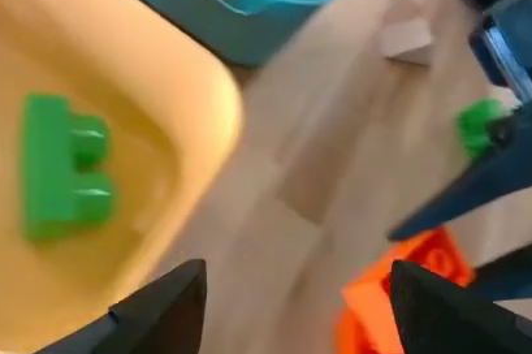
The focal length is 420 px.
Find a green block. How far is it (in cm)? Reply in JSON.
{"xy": [63, 165], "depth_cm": 19.3}
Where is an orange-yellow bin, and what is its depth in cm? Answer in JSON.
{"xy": [189, 126], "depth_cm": 22.0}
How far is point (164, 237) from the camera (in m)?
0.160
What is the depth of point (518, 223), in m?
0.361
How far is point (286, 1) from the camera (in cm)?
22.7
